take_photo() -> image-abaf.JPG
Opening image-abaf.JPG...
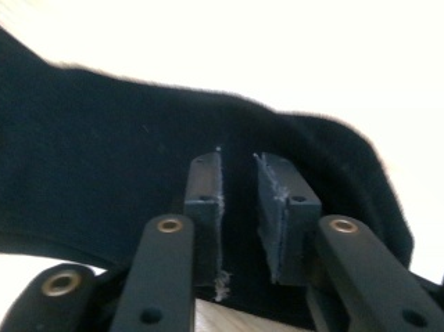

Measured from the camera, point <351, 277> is 6 cm away.
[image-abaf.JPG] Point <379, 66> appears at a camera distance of 15 cm.
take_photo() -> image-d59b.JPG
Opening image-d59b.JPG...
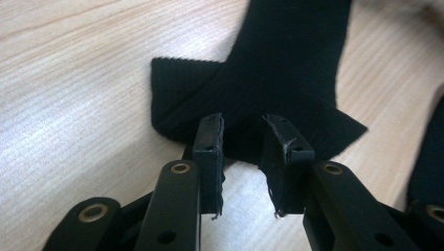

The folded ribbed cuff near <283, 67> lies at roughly 14 cm from the camera.
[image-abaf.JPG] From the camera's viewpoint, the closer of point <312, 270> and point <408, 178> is point <312, 270>.
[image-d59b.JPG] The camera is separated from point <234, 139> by 11 cm.
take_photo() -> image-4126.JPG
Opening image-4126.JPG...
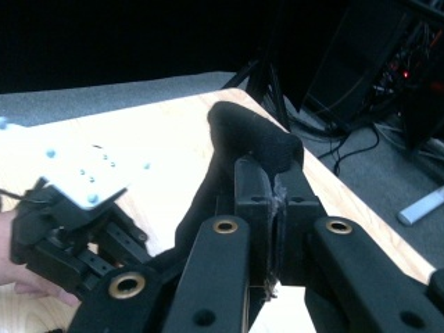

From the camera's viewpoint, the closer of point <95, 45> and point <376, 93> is point <95, 45>.
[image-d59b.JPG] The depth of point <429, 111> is 18 cm.
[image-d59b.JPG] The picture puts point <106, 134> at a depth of 11 cm.
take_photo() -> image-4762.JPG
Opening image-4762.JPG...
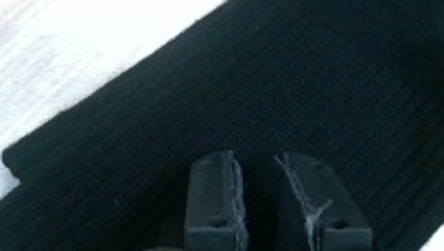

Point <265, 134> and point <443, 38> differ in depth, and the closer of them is point <265, 134>.
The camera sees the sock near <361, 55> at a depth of 12 cm.
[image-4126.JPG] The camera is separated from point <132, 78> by 143 cm.
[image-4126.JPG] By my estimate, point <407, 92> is 173 cm from the camera.
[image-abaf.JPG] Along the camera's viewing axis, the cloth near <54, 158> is 13 cm out.
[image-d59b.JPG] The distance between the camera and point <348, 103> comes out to 16 cm.
